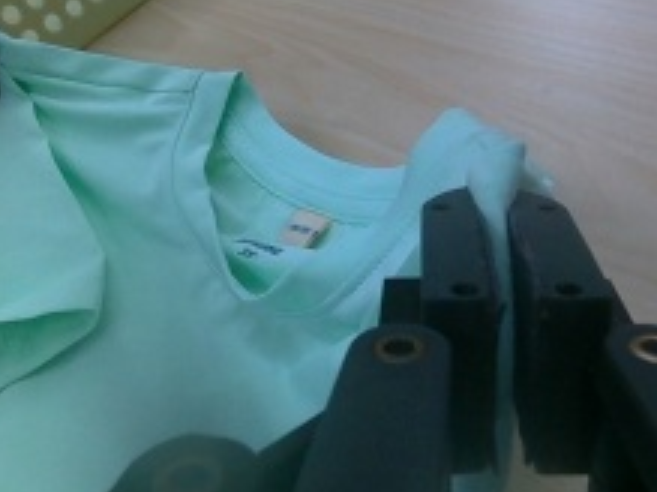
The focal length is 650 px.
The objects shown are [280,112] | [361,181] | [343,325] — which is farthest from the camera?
[280,112]

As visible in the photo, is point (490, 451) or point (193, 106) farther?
point (193, 106)

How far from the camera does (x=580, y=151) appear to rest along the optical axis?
0.205m

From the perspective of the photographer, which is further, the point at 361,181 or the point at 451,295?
the point at 361,181

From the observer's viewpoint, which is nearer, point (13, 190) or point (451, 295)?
point (451, 295)

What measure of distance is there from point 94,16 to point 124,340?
0.248 m

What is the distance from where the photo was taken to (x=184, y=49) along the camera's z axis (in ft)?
1.157

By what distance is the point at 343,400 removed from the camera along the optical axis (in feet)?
0.204

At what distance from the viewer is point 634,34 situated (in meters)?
0.229

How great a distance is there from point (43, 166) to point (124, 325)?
2.58 inches

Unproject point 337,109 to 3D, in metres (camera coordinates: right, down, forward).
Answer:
(0.004, -0.056, 0.269)

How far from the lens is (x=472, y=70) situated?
0.252 m

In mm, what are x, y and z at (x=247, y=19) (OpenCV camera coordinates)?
(-42, -120, 349)

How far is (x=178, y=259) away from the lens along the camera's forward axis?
0.746 ft

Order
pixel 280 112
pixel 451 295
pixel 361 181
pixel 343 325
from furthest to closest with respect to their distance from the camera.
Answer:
pixel 280 112 → pixel 361 181 → pixel 343 325 → pixel 451 295

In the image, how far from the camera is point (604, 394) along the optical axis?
67 mm

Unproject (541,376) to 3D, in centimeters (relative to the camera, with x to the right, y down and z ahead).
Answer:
(2.5, 1.5, 7.5)

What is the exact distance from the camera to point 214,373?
200mm

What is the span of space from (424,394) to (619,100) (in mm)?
187

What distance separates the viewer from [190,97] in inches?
9.56

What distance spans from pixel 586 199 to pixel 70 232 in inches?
6.74

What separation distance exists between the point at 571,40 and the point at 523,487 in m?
0.172
